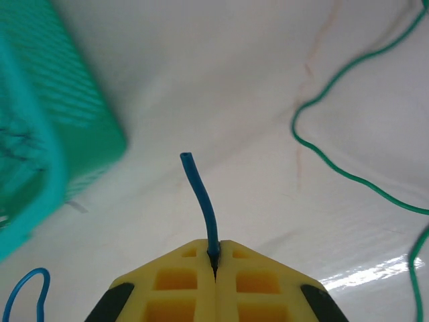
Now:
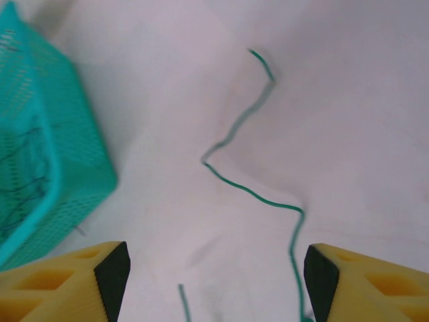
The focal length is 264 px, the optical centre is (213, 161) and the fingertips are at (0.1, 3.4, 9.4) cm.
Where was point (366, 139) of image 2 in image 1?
out of view
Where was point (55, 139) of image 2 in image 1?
[36, 93]
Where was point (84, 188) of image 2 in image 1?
[90, 165]
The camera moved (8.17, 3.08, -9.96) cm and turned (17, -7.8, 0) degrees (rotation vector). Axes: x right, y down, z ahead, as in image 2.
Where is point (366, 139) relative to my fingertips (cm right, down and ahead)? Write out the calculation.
In image 1: out of view, so can't triangulate
Estimated depth ~ 20.3 cm
Right of the camera = (x - centre x) * depth / focal length = (366 - 213) * 20.3 / 264 = 11.8 cm
Down from the camera = (y - centre y) * depth / focal length = (139 - 161) * 20.3 / 264 = -1.7 cm
From the fingertips = (right, down, depth) - fingertips = (11.8, -1.7, 20.3) - (0.1, 3.4, 9.4) = (11.7, -5.1, 10.9) cm
Is that point where the fingertips would close? no
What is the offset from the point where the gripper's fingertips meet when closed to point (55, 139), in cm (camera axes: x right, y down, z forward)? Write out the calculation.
In image 1: (36, 93)
Lens distortion: small
Corrected for the turn = (36, 93) rotated by (-17, 7.8, 0) degrees = (88, 175)
Disparity in y = 175 - 139 = 36 px
Pixels from centre = 175 - 161 = 14 px
Depth = (focal length * move down - pixels from centre * move ahead) / disparity = (264 * 3.08 - 14 * (-9.96)) / 36 = (813.12 - (-139.44)) / 36 = 952.56 / 36 = 26.5 cm
Right of the camera ~ -16.1 cm
Down from the camera ~ -2.2 cm
From the fingertips = (right, down, depth) - fingertips = (-16.1, -2.2, 26.5) - (0.1, 3.4, 9.4) = (-16.2, -5.6, 17.1) cm
Is that point where the fingertips would close? no
